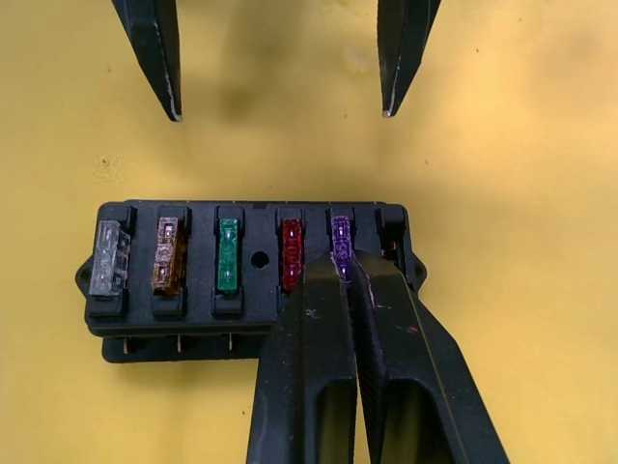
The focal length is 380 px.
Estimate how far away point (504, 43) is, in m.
0.176
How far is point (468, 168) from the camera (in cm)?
15.4
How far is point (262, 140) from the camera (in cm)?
15.0
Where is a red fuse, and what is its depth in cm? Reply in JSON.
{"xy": [293, 226], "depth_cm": 11.0}
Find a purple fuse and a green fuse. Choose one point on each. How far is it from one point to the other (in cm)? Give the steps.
Purple fuse: pixel (340, 222), depth ~ 10.9 cm
Green fuse: pixel (228, 226), depth ~ 10.7 cm
Difference across the image ~ 3.2 cm
Depth difference = 10.9 - 10.7 = 0.2 cm
Distance = sqrt(difference across the image**2 + depth difference**2) = sqrt(3.2**2 + 0.2**2) = 3.2 cm
